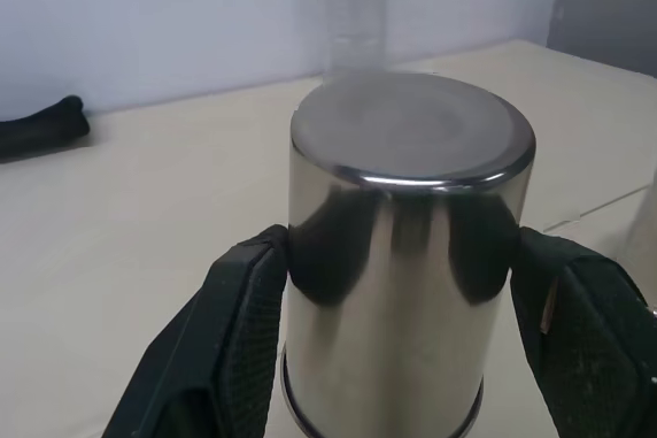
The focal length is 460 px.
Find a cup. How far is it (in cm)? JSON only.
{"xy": [400, 273], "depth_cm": 8.2}
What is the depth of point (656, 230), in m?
0.228
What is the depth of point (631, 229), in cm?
24.6
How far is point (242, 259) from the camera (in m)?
0.084
